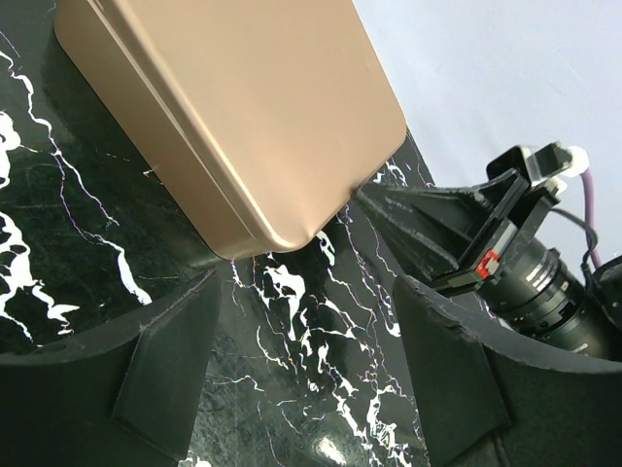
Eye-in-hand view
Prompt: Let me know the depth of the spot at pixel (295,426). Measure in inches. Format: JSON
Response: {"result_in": 10.8}

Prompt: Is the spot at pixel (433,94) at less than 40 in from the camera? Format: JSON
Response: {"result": true}

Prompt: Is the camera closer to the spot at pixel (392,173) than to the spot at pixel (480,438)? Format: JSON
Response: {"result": false}

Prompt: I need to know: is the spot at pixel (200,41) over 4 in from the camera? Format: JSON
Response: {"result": true}

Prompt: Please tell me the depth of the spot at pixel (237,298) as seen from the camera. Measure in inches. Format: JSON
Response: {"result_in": 10.2}

